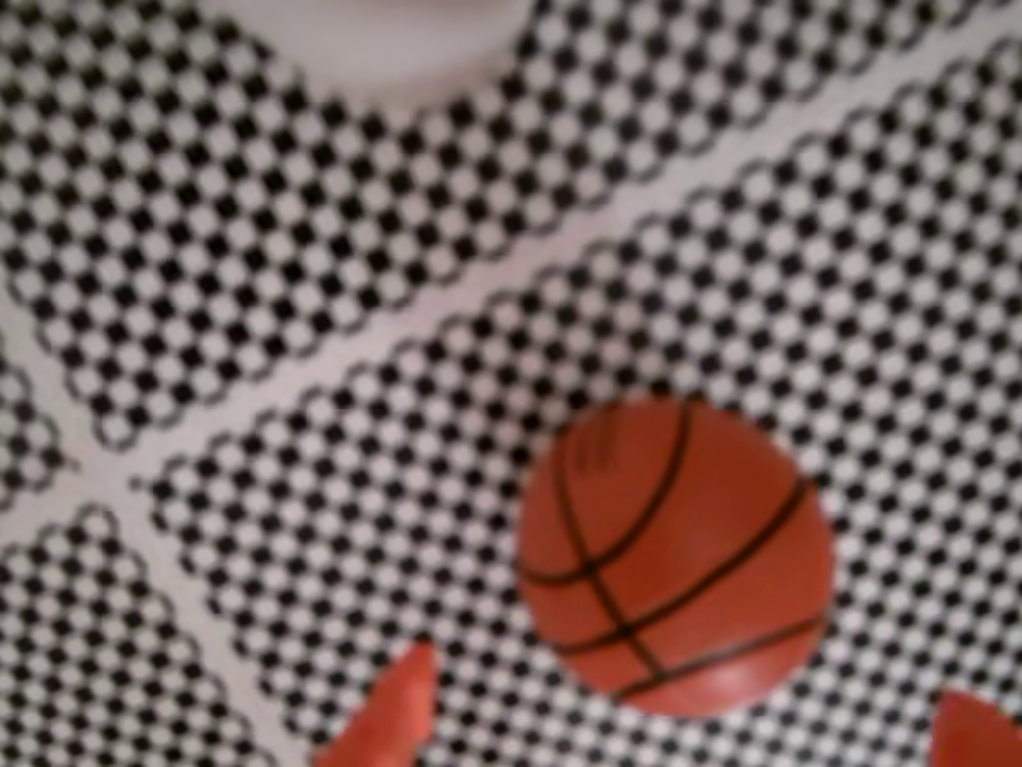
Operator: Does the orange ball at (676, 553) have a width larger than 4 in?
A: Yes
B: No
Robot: B
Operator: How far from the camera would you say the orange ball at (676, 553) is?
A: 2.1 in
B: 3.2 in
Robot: B
